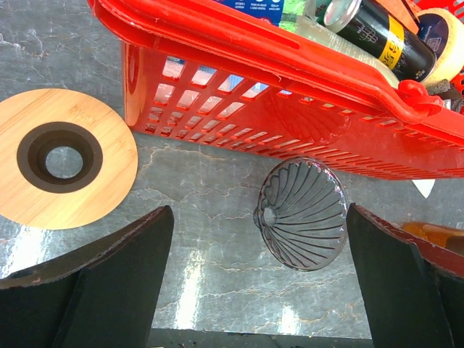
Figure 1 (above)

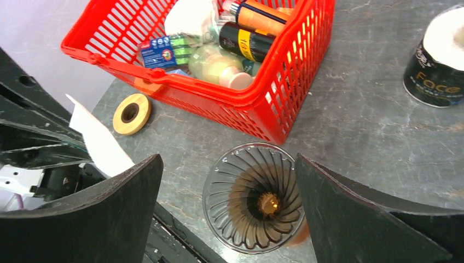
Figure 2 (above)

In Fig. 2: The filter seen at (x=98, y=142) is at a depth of 14 centimeters.
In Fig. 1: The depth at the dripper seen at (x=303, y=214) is 36 centimeters.
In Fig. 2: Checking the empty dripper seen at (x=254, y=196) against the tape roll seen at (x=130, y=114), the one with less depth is the empty dripper.
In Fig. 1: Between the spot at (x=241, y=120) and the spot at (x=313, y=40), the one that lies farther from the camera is the spot at (x=313, y=40).
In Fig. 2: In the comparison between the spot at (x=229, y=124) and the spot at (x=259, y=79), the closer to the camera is the spot at (x=259, y=79).
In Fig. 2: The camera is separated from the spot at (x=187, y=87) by 27 centimeters.
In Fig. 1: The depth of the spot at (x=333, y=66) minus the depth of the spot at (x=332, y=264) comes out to -28 centimeters.
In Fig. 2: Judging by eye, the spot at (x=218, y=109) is 37 centimeters from the camera.
